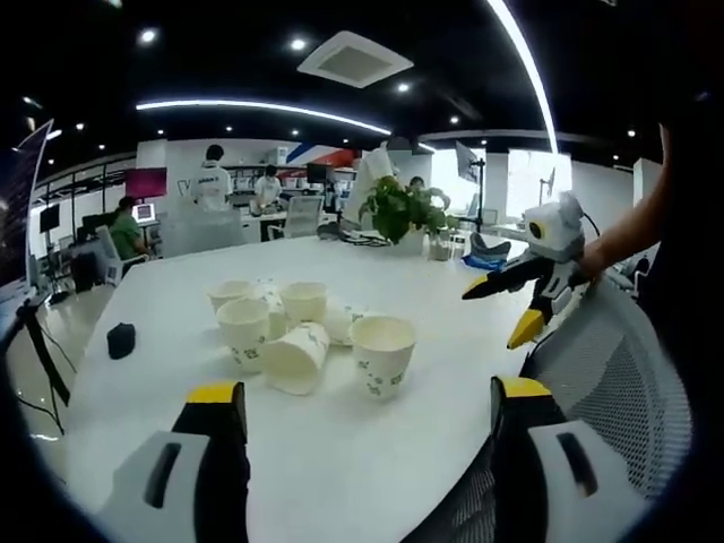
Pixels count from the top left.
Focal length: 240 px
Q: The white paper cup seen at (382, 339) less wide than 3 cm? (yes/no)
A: no
